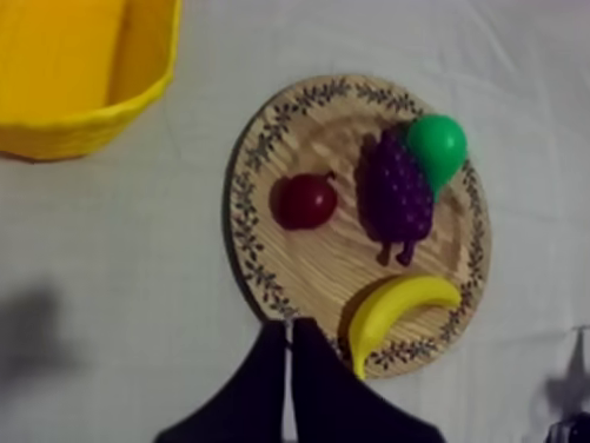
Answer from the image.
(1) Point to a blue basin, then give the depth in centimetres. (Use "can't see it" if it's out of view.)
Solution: can't see it
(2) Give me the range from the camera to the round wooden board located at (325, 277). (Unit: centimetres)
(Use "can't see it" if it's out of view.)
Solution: 43.7
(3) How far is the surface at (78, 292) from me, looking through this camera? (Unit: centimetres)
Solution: 34.1
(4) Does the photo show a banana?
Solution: yep
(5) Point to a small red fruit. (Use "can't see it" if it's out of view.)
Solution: (304, 200)
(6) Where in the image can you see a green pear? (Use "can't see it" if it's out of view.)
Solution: (433, 143)
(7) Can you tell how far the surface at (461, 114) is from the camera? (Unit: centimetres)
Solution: 56.8
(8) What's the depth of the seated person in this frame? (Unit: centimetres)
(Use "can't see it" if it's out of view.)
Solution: can't see it
